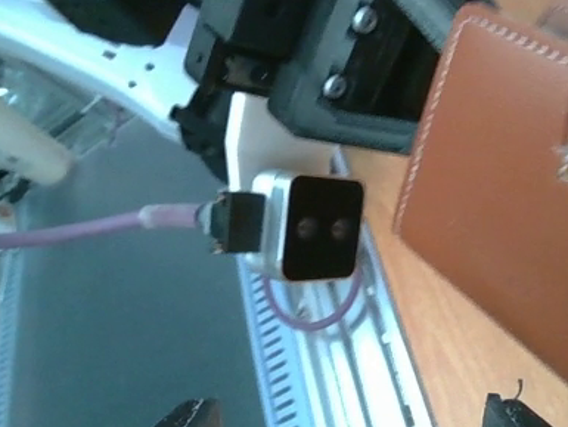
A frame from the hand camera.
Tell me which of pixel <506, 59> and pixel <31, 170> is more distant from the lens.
Pixel <31, 170> is further.
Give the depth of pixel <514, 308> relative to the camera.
It's about 134 mm away.
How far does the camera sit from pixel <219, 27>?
Pixel <219, 27> sits about 174 mm away.
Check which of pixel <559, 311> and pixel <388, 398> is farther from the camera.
That's pixel <388, 398>.
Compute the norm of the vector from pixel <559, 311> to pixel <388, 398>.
Looks like 310 mm.
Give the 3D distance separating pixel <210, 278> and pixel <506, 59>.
They're about 474 mm apart.
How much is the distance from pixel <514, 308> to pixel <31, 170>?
It's about 764 mm.
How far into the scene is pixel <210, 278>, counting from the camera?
Somewhere near 573 mm.
